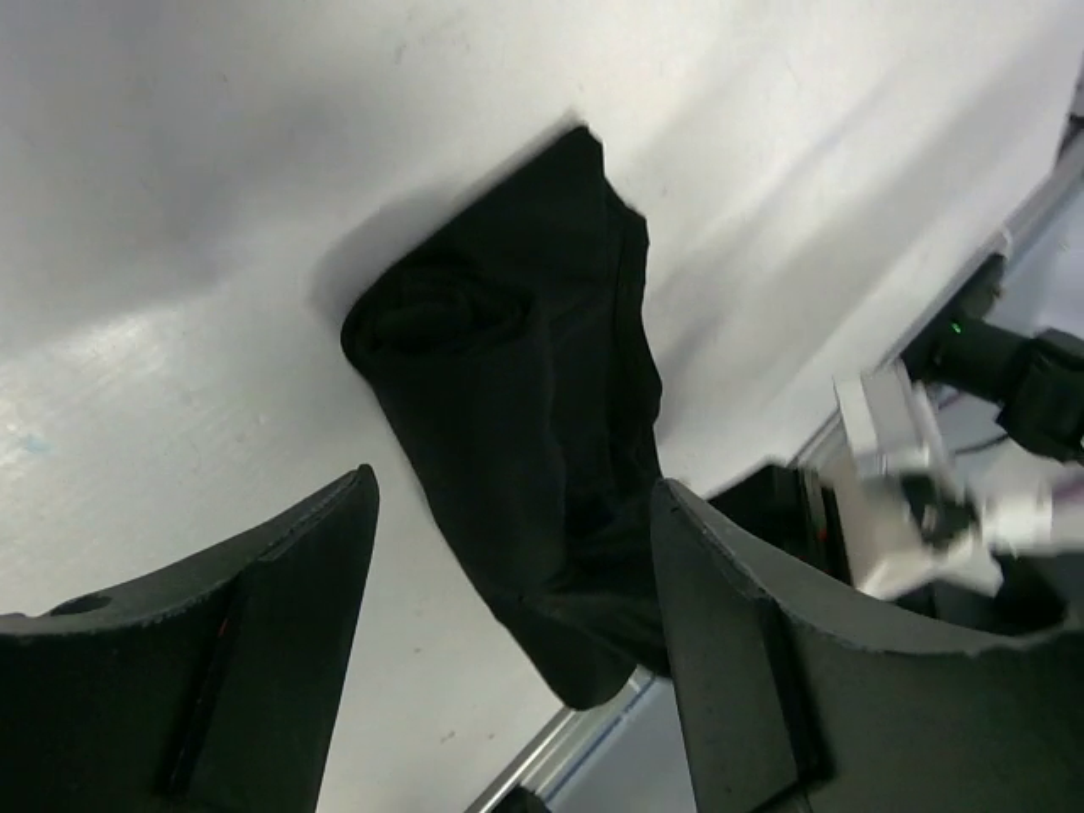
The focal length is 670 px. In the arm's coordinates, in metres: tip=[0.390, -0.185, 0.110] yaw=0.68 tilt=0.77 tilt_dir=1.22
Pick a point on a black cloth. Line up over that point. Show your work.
Black cloth: at (498, 346)
Going straight down, the gripper lands at: (338, 354)
Gap right in the image ≈ 0.039 m
Gap up in the image ≈ 0.004 m
Image right, in the arm's axes = (cos(yaw), sin(yaw)) = (cos(0.68), sin(0.68)) = (0.778, 0.629)
Image up, in the arm's axes = (-sin(yaw), cos(yaw)) = (-0.629, 0.778)
Move = gap right * image right + gap up * image up = 0.039 * (0.778, 0.629) + 0.004 * (-0.629, 0.778) = (0.028, 0.028) m
New position = tip + move = (0.390, -0.185) + (0.028, 0.028) = (0.418, -0.157) m
Length of the move = sqrt(0.028^2 + 0.028^2) = 0.040 m
Lined up already (within 0.02 m)? 0.040 >= 0.02, so no
